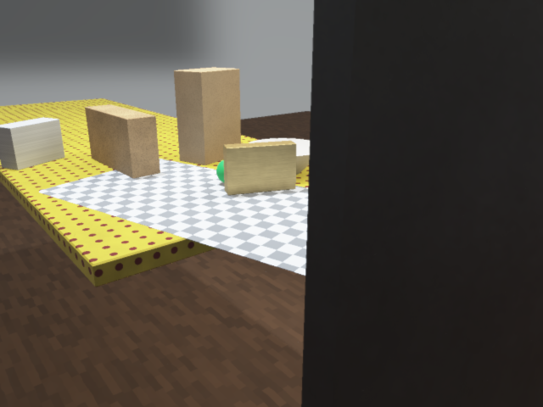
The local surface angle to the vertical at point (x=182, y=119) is 0°.
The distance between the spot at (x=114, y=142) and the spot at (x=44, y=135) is 17.8 cm.
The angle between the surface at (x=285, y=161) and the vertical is 0°.
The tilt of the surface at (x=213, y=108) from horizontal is 90°.
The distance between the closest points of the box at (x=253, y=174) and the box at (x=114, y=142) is 16.6 cm.
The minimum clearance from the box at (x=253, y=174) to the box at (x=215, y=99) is 16.8 cm.
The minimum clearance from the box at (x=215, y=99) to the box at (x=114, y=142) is 7.6 cm.
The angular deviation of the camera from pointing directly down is 70°.
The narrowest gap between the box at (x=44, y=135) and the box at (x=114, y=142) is 6.0 cm.
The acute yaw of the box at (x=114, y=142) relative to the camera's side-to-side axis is 49°.
